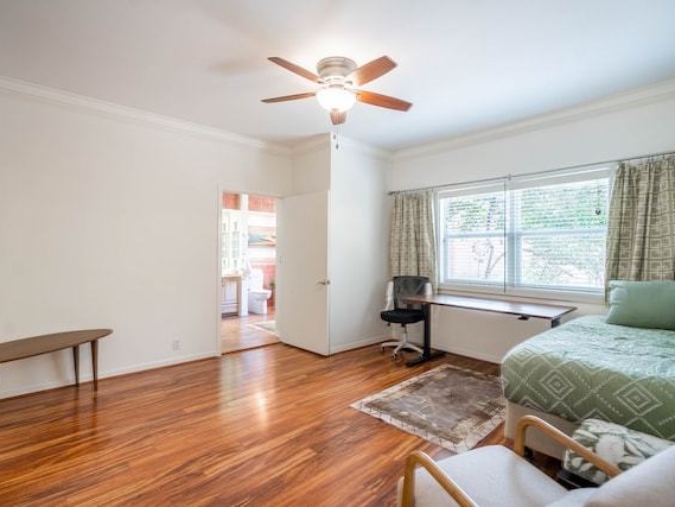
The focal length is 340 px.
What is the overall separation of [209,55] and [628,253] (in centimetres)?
390

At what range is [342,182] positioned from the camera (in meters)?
4.41

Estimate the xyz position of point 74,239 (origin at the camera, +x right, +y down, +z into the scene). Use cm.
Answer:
(-247, -14, 328)

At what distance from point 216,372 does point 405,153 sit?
145 inches

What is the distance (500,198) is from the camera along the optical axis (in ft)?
13.2

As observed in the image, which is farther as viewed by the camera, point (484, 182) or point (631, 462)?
point (484, 182)

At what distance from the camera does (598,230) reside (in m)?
3.32

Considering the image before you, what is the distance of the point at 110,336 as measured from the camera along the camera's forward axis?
136 inches

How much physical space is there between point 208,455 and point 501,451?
172cm

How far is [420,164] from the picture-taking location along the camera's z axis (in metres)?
4.72

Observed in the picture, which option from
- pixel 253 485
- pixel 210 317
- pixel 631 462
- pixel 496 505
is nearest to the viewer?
pixel 496 505

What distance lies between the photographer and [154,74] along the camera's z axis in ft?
9.23

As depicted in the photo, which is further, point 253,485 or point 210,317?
point 210,317

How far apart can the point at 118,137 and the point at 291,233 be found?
216cm

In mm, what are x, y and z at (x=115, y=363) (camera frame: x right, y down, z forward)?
(-2214, 1102, 3483)

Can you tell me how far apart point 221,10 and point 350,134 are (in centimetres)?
236

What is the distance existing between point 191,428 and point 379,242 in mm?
3245

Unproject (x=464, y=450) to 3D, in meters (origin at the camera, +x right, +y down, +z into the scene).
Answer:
(0.81, 1.25, 2.17)

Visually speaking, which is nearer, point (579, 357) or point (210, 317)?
point (579, 357)

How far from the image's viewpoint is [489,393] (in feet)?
9.99

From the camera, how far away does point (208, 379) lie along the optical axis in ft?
11.3

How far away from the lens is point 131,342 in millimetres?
3577

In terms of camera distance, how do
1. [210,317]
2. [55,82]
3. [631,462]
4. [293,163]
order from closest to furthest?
[631,462], [55,82], [210,317], [293,163]
